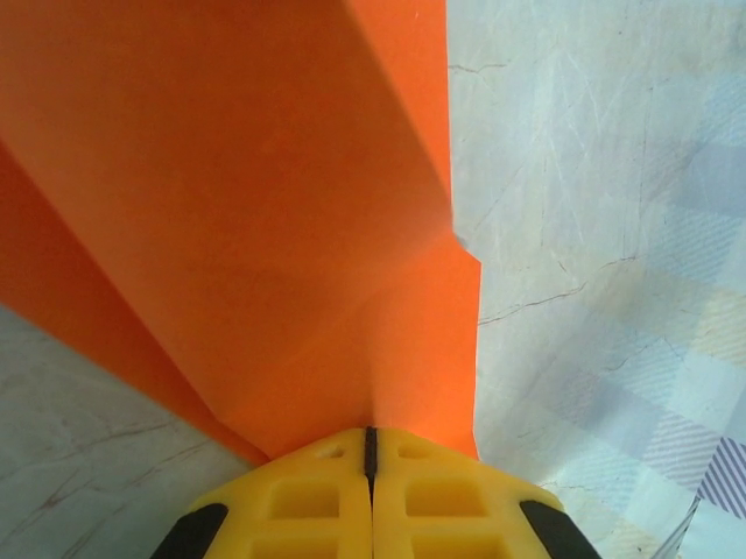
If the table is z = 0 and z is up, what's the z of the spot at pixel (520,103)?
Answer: approx. 0.0 inches
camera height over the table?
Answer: approx. 2.2 inches
